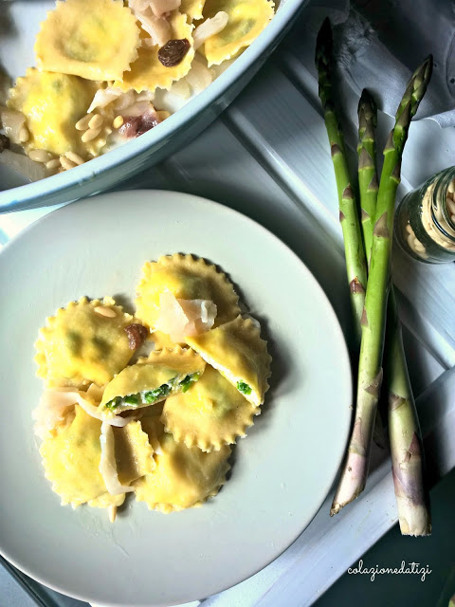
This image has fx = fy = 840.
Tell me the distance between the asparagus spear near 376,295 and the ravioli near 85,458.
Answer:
Straight line: 18 centimetres.
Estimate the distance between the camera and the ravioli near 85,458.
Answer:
45 centimetres, roughly.
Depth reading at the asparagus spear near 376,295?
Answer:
Approximately 44 centimetres.
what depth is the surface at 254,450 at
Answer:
Approximately 45 centimetres.
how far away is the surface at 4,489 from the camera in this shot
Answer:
It's about 45 centimetres away.
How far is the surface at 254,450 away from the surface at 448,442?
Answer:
The distance is about 11 centimetres.
